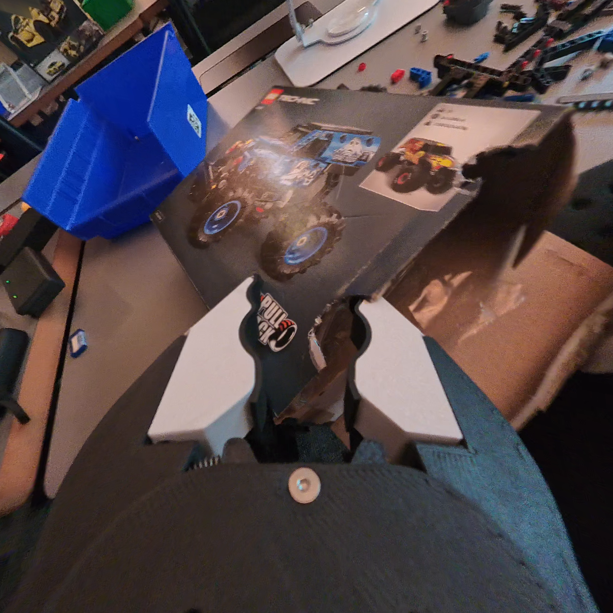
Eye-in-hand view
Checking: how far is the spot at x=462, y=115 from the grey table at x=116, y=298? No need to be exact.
413 millimetres
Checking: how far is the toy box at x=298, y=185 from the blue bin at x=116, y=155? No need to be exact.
520 millimetres
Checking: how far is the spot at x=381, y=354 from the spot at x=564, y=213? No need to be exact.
188 millimetres
